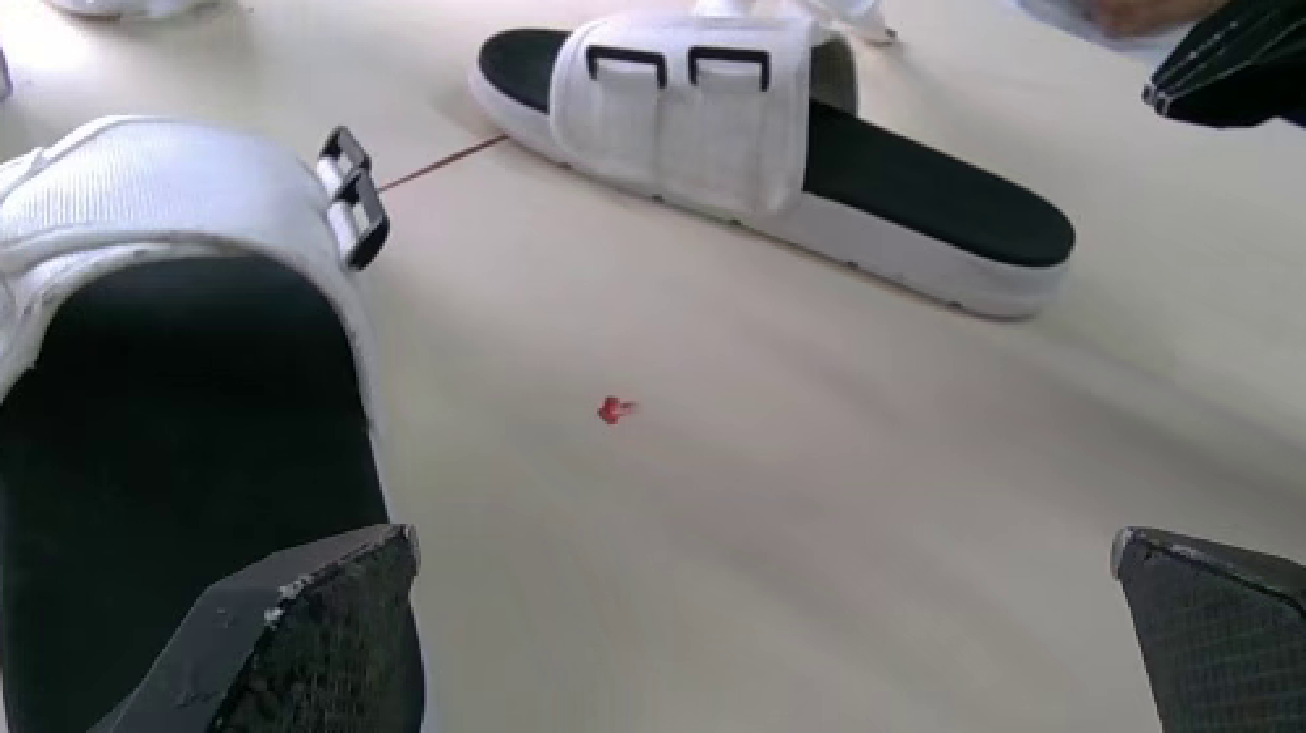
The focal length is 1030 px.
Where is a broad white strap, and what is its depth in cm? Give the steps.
Location: (681, 108)
Opposite edges: (553, 104), (807, 119)
Size in the image = √((807 − 553)² + (119 − 104)²) = 254 px
Real size ≈ 9.6 cm
Distance = focal length × real size / size in the image = 1030 × 9.6 / 254 = 38.9 cm
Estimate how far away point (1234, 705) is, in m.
0.082
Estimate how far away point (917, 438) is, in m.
0.336
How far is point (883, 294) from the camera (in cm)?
39.5
